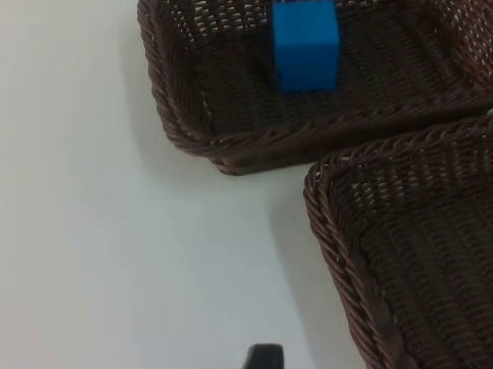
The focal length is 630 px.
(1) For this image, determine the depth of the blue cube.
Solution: 477 mm
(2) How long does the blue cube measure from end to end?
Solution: 69 mm
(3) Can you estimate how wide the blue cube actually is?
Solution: 49 mm
